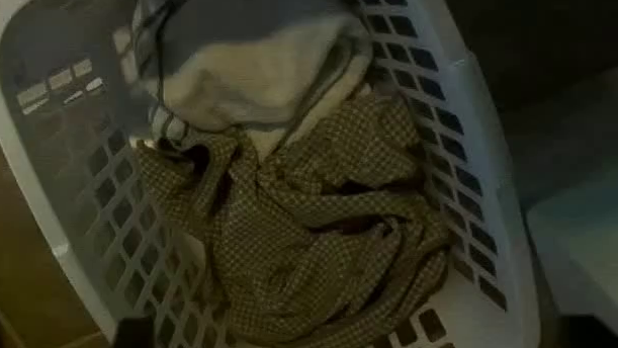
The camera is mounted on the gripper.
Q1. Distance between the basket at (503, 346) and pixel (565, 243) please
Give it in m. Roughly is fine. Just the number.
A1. 0.20

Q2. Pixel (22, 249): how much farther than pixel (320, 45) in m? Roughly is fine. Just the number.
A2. 0.25

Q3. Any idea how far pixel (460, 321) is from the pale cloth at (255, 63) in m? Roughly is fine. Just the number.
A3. 0.38

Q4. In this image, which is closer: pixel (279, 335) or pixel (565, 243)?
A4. pixel (565, 243)

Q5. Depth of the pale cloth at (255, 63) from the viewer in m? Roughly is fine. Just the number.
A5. 0.75

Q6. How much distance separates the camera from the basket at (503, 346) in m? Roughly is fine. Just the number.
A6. 0.80

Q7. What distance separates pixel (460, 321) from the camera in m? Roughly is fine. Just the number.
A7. 0.86

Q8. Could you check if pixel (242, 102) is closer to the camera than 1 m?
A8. yes

